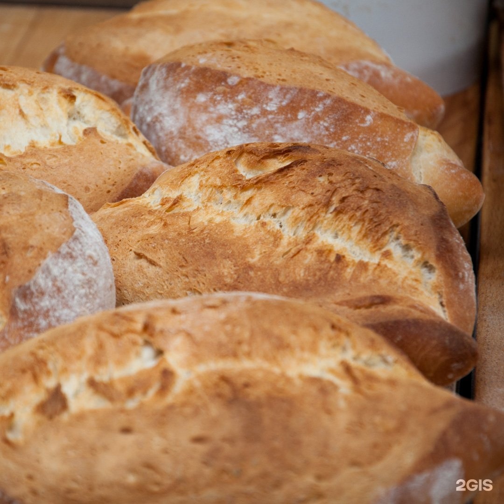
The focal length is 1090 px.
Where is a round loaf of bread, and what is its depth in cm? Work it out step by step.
Position in the image: (304, 243)
Edge pixels: (105, 206), (473, 282)
Span in the image = √((473 − 105)² + (282 − 206)²) = 376 px
Actual span ≈ 22.0 cm
Distance = focal length × actual span / span in the image = 1090 × 22.0 / 376 = 63.8 cm
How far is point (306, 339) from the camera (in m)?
0.51
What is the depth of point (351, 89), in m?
0.78
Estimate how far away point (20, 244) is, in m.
0.58
